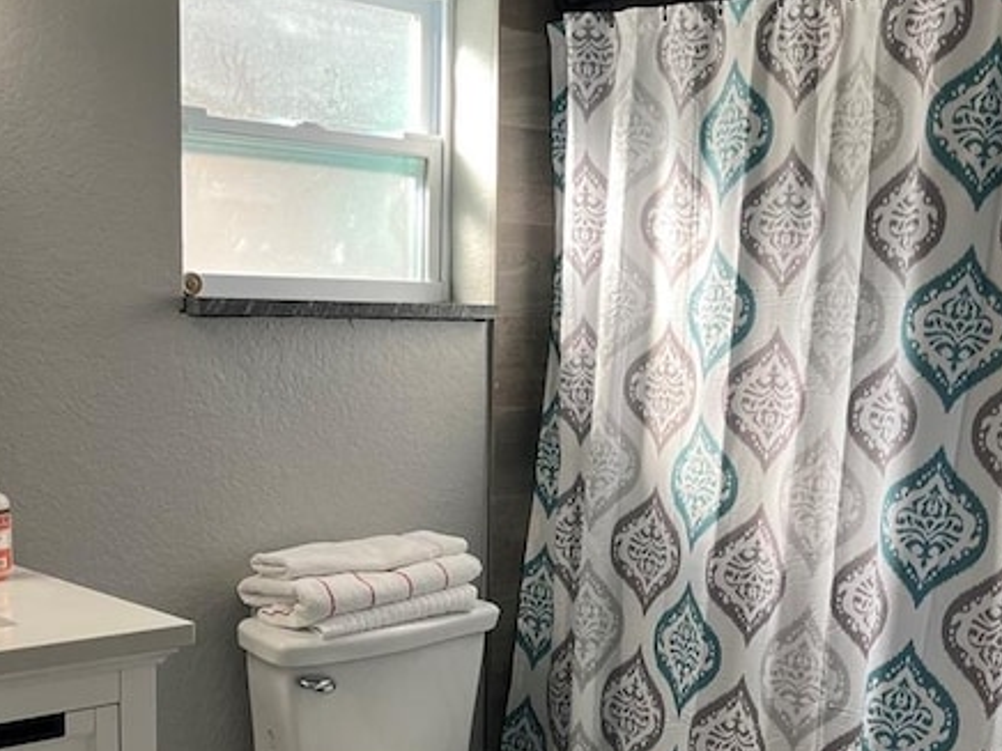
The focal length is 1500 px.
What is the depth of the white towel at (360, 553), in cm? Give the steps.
Edge pixels: (250, 568), (467, 543)
Actual size ~ 39.1 cm
Size in the image = sqrt((467 - 250)**2 + (568 - 543)**2) = 218 px
Depth = focal length * actual size / size in the image = 1500 * 39.1 / 218 = 269.0 cm
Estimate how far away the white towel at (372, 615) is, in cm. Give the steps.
Edge pixels: (270, 624), (478, 595)
Actual size ~ 37.3 cm
Size in the image = sqrt((478 - 270)**2 + (624 - 595)**2) = 210 px
Depth = focal length * actual size / size in the image = 1500 * 37.3 / 210 = 266.4 cm
